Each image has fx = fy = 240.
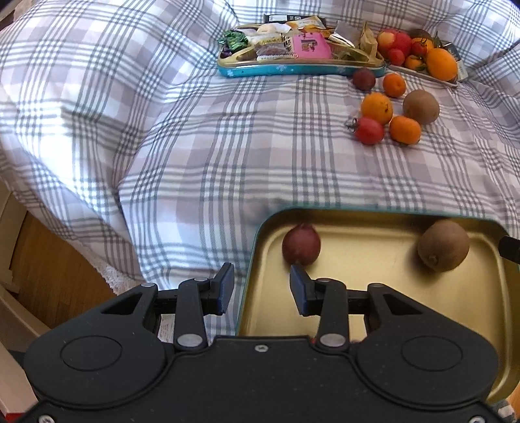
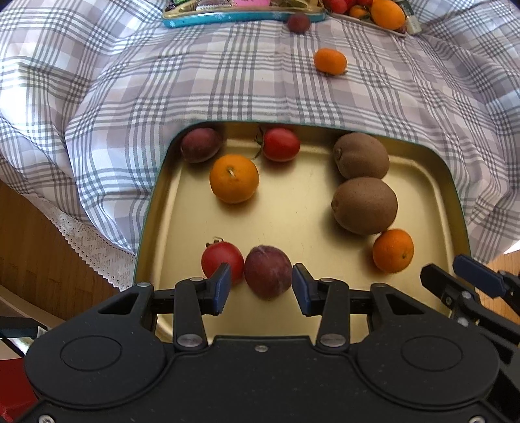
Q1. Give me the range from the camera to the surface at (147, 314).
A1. 7.4 centimeters

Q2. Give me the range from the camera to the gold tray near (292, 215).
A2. 22.9 centimeters

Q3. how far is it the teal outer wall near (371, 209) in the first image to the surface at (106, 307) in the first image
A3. 22.3 centimeters

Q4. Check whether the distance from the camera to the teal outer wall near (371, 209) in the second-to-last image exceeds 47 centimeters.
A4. no

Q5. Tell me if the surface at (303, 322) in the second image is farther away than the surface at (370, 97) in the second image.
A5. no

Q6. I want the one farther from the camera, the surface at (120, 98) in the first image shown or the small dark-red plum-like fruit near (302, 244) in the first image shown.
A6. the surface at (120, 98) in the first image shown

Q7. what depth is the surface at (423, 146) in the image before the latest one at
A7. 26.8 centimeters

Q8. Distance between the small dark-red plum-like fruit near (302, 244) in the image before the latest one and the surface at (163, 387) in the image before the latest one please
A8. 18.2 centimeters

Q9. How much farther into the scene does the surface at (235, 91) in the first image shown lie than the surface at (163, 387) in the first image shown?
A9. 30.9 centimeters

